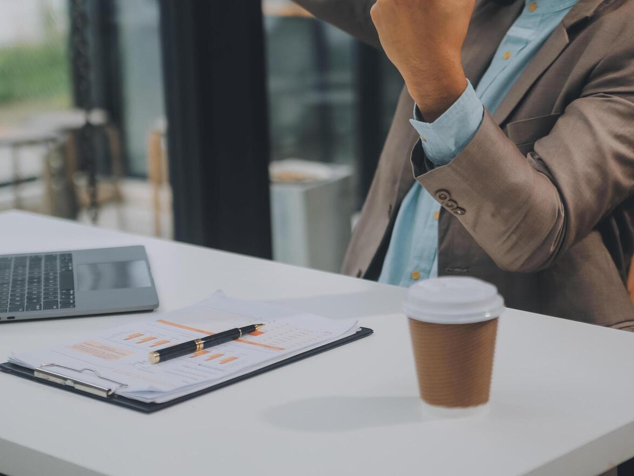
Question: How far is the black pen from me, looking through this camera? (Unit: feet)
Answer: Approx. 4.6 ft

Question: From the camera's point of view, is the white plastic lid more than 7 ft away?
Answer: No

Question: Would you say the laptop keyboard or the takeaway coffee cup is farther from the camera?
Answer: The laptop keyboard

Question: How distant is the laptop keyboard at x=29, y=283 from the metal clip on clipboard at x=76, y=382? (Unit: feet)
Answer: Approx. 1.3 ft

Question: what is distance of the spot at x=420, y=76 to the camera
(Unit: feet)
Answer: Approx. 4.9 ft

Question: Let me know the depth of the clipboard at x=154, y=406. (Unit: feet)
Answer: Approx. 4.2 ft

